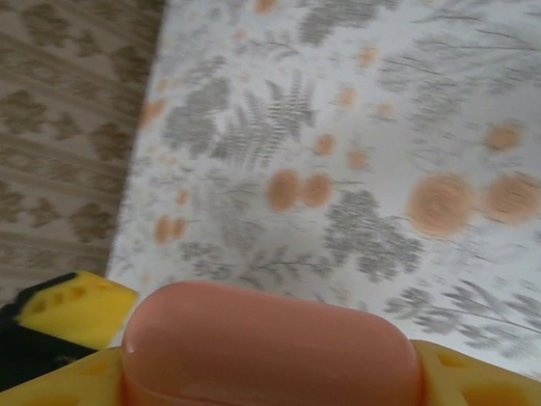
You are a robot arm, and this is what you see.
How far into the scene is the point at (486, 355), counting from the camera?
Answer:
0.221m.
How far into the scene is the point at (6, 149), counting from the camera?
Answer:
0.590m.
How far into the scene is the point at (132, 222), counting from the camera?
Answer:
0.592m.
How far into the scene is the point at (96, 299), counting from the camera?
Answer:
0.217m.
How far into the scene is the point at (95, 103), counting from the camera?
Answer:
0.675m.
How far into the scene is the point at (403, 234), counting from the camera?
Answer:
0.274m.
